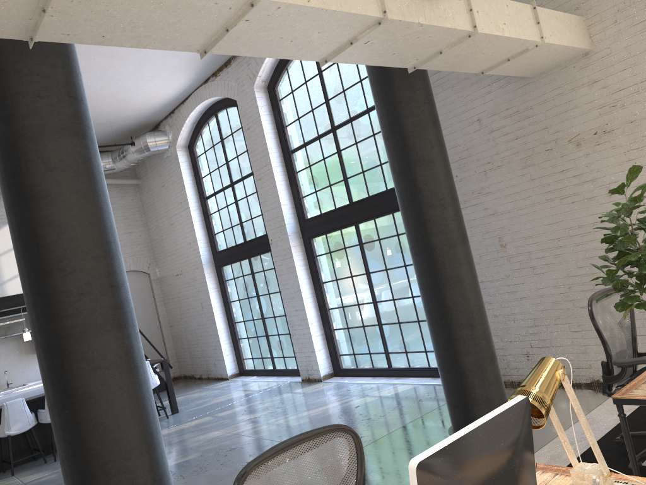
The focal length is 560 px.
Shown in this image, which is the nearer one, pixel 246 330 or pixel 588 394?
pixel 588 394

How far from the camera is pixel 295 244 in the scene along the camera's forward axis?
8.80 meters

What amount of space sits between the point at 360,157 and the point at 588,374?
3961 mm

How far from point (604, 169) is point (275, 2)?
355 centimetres

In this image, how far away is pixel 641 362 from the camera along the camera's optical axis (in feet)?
11.1

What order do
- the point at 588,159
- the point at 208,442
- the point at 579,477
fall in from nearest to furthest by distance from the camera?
the point at 579,477 → the point at 588,159 → the point at 208,442

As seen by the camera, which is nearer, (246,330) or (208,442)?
(208,442)

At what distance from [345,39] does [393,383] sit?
5.14 meters

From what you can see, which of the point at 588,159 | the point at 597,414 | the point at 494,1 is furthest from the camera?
the point at 588,159

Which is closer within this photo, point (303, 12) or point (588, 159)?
point (303, 12)

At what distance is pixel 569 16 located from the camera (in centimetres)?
470

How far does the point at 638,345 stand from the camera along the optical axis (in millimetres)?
4977

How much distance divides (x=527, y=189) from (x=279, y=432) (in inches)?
148

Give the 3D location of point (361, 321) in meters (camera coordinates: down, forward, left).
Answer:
(1.04, 8.21, -0.57)

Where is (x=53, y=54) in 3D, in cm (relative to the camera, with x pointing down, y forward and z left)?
(-105, 298, 144)

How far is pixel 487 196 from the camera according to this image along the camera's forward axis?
5.91 meters

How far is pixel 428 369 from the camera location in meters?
7.29

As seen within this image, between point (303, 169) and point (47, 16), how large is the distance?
6.36 meters

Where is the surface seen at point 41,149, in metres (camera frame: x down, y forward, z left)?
(-0.52, 2.87, 1.44)

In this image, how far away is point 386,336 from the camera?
7.88 metres

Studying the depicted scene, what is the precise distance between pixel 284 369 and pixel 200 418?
85.0 inches

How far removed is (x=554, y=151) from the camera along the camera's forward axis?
17.3 feet

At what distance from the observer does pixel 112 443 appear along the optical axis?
283cm
